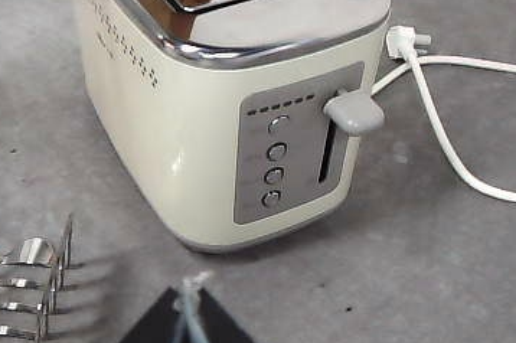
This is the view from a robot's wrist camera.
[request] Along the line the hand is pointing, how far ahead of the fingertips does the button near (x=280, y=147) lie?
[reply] 0.256 meters
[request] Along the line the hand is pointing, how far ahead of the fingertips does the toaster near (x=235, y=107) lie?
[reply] 0.232 meters
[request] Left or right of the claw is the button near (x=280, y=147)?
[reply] right
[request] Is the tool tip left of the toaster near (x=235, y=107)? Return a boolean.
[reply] true
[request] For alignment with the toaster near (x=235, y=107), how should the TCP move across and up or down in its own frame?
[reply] 0.022 meters right, then 0.023 meters down
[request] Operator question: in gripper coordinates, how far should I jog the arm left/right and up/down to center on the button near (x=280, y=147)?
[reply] 0.051 meters right, then 0.055 meters down
